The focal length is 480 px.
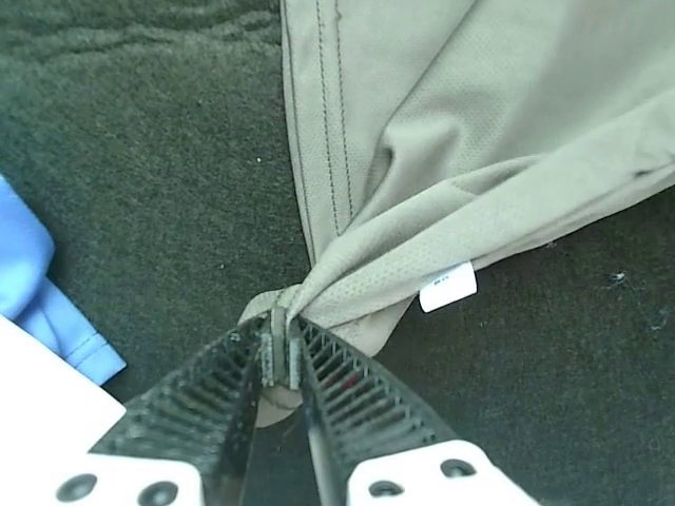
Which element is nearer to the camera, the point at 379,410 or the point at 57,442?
the point at 379,410

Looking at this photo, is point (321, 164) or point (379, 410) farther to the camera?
point (321, 164)

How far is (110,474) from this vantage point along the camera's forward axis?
7.2cm

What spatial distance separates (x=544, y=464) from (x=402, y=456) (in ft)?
0.599

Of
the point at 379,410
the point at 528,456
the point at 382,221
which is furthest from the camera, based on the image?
the point at 528,456

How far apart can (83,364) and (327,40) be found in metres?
0.159

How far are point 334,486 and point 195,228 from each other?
0.131 metres

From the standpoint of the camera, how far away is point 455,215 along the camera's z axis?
150 mm

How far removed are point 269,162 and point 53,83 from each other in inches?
3.29

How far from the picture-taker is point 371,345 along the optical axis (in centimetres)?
16.4

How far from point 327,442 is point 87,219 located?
5.81 inches

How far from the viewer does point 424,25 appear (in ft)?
0.519

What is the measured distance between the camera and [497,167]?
0.524ft

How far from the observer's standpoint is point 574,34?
0.155 meters

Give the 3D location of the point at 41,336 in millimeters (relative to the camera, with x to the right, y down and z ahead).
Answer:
(-109, 35, 185)

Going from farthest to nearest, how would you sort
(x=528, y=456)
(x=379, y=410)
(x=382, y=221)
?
(x=528, y=456) → (x=382, y=221) → (x=379, y=410)

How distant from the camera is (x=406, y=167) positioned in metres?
0.162

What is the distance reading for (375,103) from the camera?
0.536ft

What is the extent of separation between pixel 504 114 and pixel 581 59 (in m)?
0.030

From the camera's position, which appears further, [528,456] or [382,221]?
[528,456]

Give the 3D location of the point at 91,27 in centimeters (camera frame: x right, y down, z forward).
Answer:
(-8.3, -7.8, 17.1)

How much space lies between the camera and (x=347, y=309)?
0.148 meters

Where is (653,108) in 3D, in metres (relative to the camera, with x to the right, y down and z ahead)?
(0.105, -0.044, 0.154)
